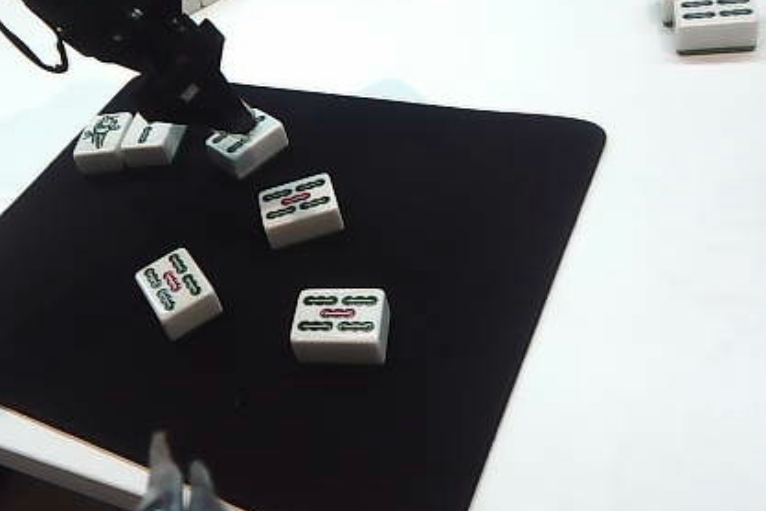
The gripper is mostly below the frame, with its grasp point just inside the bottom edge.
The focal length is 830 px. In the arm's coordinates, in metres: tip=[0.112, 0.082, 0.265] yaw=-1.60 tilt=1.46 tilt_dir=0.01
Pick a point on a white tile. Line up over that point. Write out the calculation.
White tile: at (179, 291)
Where the gripper would land: below the picture
Offset right in the picture ≈ -0.103 m
Offset up in the picture ≈ 0.254 m
Picture right, in the arm's axes = (cos(yaw), sin(yaw)) = (cos(-1.60), sin(-1.60)) = (-0.029, -1.000)
Picture up, in the arm's axes = (-sin(yaw), cos(yaw)) = (1.000, -0.029)
Move = offset right * picture right + offset up * picture up = -0.103 * (-0.029, -1.000) + 0.254 * (1.000, -0.029) = (0.257, 0.096) m
Target = tip + move = (0.112, 0.082) + (0.257, 0.096) = (0.369, 0.178) m
Length of the move = sqrt(0.257^2 + 0.096^2) = 0.274 m
Already lined up (within 0.02 m)? 0.274 >= 0.02, so no
